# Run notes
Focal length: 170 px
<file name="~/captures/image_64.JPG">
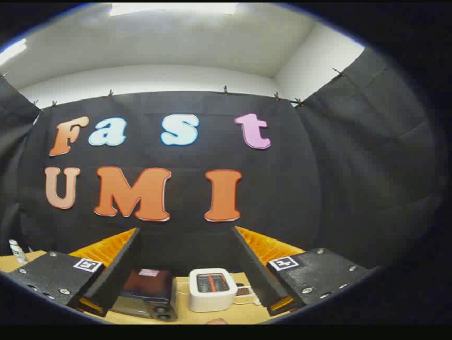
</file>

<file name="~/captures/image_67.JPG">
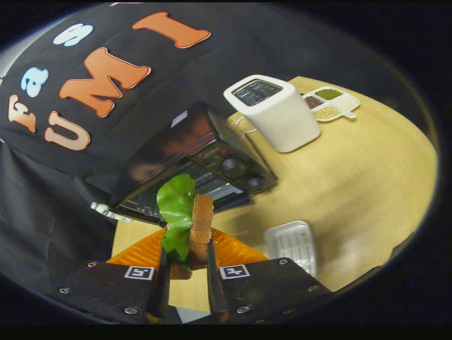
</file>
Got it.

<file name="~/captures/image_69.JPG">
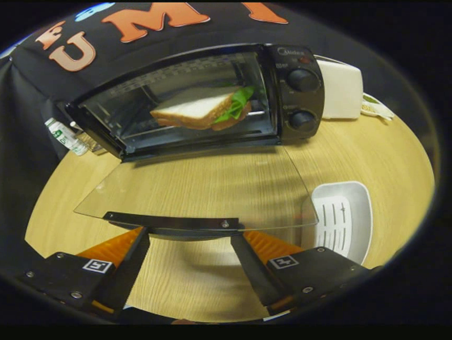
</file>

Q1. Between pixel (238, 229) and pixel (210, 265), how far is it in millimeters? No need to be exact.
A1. Approx. 102 millimeters.

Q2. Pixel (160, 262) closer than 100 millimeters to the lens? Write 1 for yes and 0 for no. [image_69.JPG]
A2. 0

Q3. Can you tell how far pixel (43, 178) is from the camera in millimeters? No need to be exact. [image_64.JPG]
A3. Approx. 544 millimeters.

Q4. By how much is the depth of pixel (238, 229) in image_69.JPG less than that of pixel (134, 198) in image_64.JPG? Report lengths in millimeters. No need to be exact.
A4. 511 millimeters.

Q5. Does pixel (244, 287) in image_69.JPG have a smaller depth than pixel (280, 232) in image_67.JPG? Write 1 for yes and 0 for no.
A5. 1

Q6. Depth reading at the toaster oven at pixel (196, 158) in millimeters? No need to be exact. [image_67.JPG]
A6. Approx. 243 millimeters.

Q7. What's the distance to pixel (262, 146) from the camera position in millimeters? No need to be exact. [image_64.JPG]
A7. Approx. 847 millimeters.

